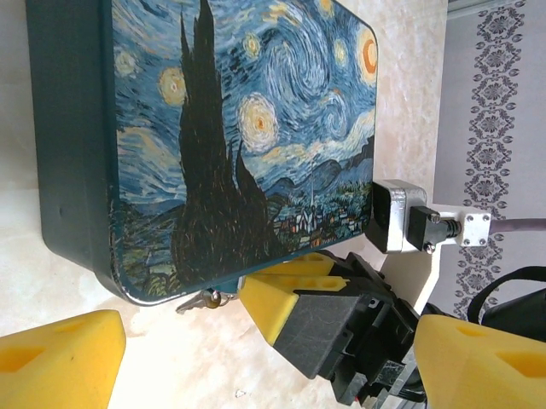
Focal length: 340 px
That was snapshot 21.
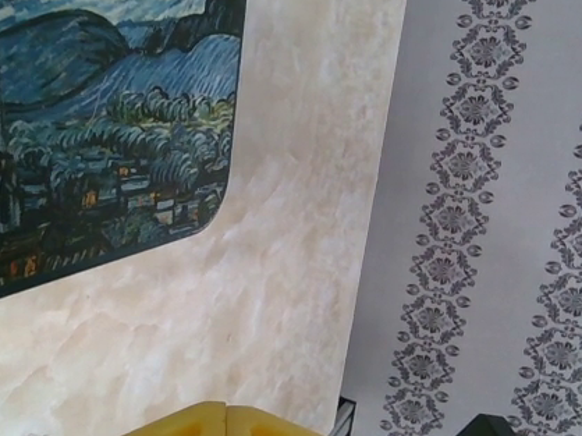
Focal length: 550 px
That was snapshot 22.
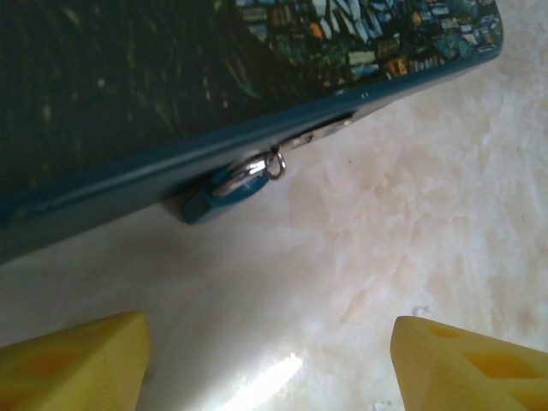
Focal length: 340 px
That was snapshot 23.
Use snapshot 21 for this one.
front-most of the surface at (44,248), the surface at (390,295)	The surface at (44,248)
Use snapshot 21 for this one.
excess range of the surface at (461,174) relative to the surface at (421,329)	22 inches
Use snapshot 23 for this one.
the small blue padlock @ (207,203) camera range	4 inches
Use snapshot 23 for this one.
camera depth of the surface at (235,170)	3 inches
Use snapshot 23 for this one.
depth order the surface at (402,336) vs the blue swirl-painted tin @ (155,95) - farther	The surface at (402,336)
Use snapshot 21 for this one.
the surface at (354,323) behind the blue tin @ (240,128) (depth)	3 inches
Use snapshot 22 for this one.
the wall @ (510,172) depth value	24 inches
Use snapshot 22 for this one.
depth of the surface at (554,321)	24 inches
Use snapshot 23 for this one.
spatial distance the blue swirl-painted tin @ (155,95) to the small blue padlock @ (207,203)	2 inches
